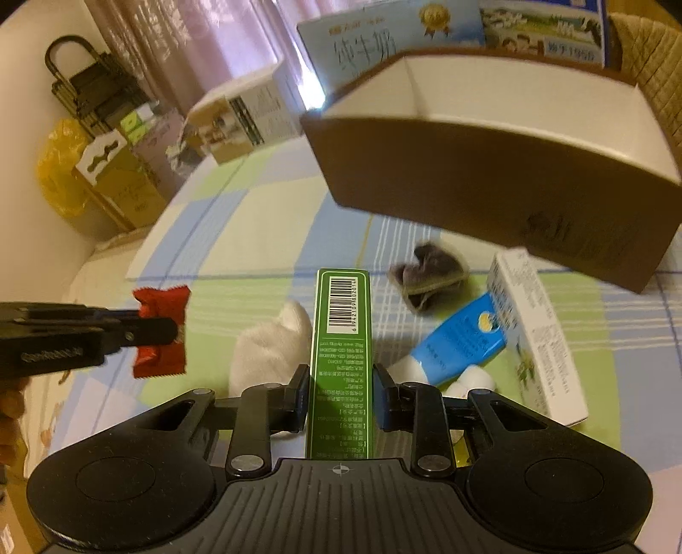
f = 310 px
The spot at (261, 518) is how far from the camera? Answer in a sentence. The distance between the lens and the spot at (261, 518) is 42 mm.
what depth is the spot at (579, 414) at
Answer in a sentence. The distance between the lens and the spot at (579, 414) is 134 mm.
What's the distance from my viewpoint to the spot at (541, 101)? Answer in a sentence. The image puts the spot at (541, 101) at a depth of 305 mm.
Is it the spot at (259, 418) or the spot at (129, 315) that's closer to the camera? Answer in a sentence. Of the spot at (259, 418) and the spot at (129, 315), the lower depth value goes to the spot at (259, 418).
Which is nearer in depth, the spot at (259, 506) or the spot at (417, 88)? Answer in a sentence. Of the spot at (417, 88) and the spot at (259, 506), the one nearer the lens is the spot at (259, 506).
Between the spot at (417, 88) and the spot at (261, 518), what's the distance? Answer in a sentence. A string stretched from the spot at (417, 88) to the spot at (261, 518) would measure 527 mm.
